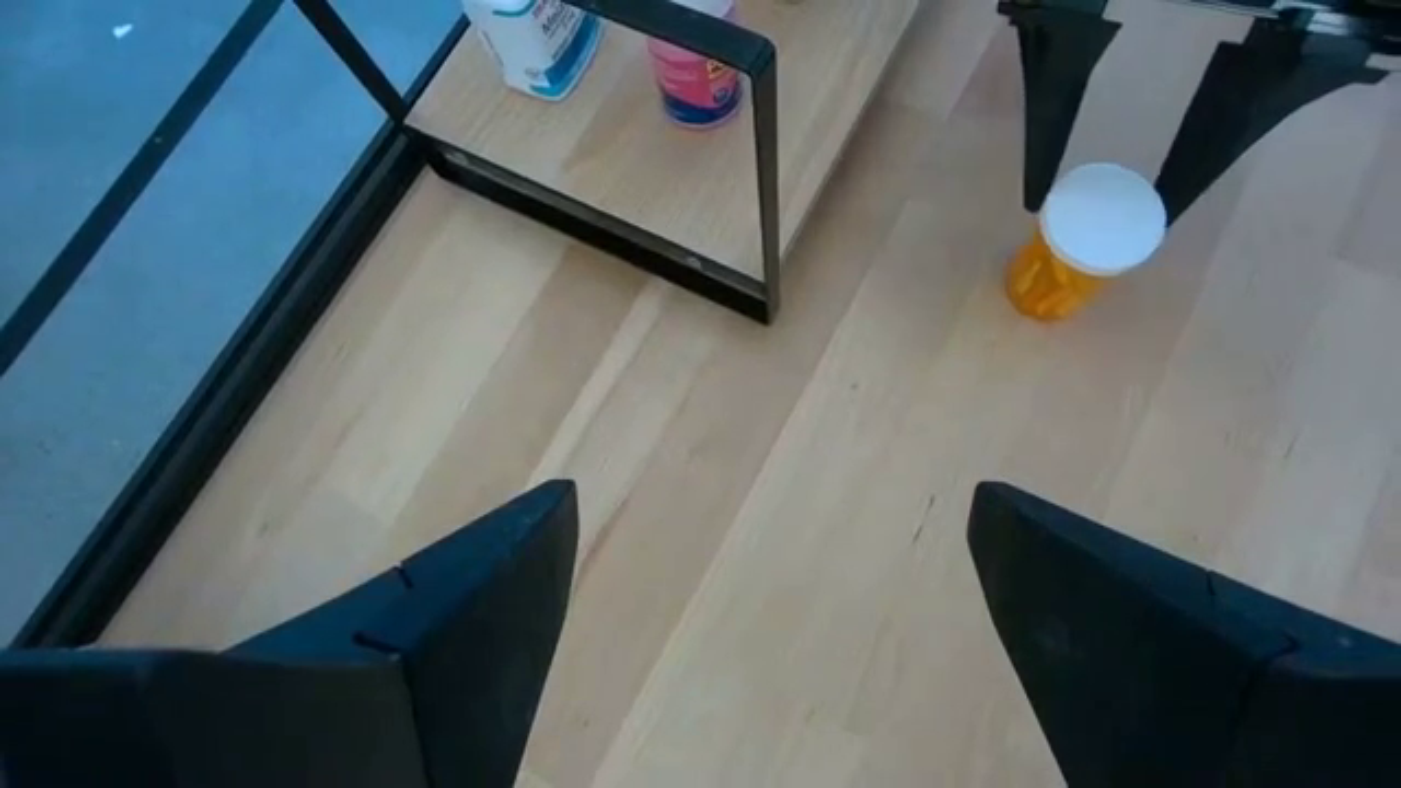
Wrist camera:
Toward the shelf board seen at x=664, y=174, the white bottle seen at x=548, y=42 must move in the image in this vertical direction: down.
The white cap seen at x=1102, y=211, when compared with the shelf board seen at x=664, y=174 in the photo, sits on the right.
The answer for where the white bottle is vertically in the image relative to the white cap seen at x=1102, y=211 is up.
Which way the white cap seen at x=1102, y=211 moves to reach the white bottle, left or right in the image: left.
